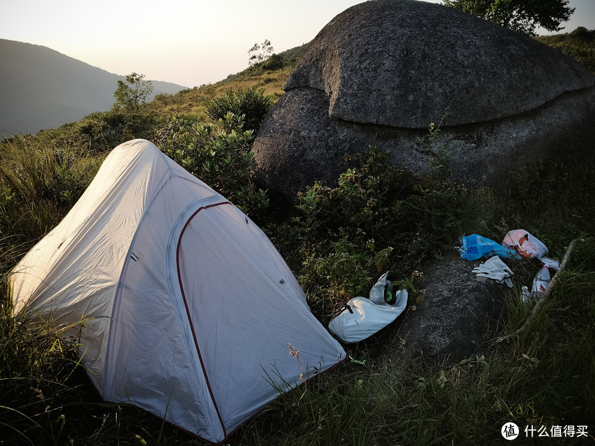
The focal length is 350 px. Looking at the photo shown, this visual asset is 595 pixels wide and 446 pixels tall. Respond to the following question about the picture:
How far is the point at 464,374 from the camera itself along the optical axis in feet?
8.32

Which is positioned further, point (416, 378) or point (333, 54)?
point (333, 54)

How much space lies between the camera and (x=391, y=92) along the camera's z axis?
14.2 feet

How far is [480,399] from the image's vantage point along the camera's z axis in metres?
2.32

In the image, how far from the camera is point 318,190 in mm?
4145

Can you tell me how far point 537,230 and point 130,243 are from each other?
392 centimetres

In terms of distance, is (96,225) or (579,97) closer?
(96,225)

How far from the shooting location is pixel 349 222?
4031mm

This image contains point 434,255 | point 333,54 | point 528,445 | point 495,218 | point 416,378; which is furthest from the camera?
point 333,54

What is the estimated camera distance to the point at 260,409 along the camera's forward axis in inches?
96.3

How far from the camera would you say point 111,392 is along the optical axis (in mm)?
2391

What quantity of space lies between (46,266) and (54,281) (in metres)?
0.23

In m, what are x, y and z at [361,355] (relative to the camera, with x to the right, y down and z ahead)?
(0.54, 1.11, 2.92)

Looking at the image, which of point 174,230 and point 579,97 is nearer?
point 174,230

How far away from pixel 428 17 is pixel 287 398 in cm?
502

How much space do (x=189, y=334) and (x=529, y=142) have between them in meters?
4.73

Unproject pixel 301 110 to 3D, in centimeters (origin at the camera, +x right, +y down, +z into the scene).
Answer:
(6, -161, 500)

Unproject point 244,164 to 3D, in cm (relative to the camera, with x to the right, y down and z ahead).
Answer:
(-74, -81, 484)

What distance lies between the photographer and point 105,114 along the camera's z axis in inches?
523

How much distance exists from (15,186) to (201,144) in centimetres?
291

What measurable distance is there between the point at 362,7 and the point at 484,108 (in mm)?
2418

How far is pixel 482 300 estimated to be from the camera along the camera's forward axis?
2998mm

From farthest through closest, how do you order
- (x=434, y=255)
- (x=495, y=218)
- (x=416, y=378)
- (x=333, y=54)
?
(x=333, y=54) → (x=495, y=218) → (x=434, y=255) → (x=416, y=378)
